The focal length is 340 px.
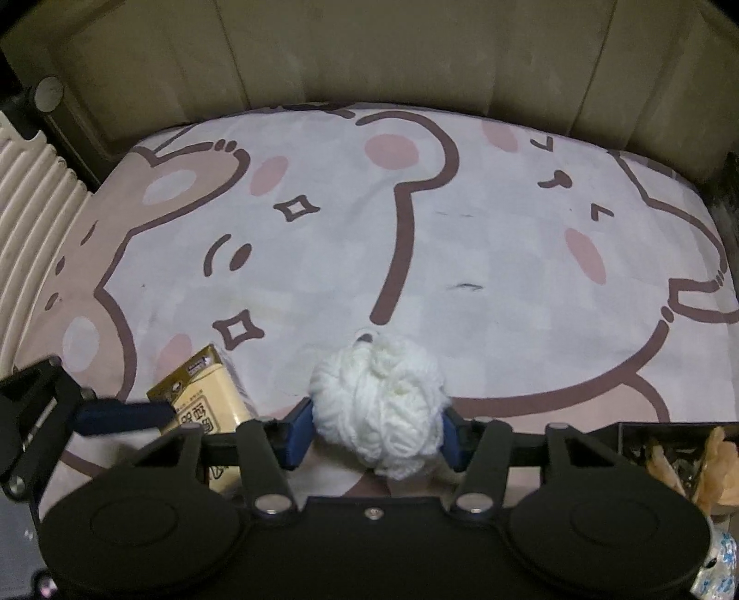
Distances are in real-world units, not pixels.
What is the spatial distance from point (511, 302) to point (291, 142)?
0.746 feet

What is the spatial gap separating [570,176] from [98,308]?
0.429 meters

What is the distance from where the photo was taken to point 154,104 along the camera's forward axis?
0.908ft

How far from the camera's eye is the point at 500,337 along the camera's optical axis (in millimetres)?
199

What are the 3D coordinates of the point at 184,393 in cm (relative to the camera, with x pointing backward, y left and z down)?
(-17.1, 9.8, 3.5)

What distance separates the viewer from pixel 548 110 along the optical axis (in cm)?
24.1

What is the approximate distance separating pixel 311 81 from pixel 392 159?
122 mm

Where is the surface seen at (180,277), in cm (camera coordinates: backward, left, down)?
(-22.3, 13.0, -3.8)

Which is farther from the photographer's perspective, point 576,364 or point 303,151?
point 303,151

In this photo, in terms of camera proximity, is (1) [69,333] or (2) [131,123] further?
(2) [131,123]

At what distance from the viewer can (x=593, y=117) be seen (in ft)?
0.745

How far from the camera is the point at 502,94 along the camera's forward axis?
242mm

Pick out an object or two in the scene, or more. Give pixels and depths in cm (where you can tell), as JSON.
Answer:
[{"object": "tissue pack", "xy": [208, 402]}, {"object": "cartoon bear mat", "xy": [508, 240], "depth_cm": 22.5}, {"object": "white yarn ball", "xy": [377, 406], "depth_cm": 11.8}, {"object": "dark tray", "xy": [672, 444]}]

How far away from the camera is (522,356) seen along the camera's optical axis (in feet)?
0.635

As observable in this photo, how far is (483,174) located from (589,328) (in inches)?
5.75

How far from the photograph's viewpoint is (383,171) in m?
0.250

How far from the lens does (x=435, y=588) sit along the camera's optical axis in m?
0.038
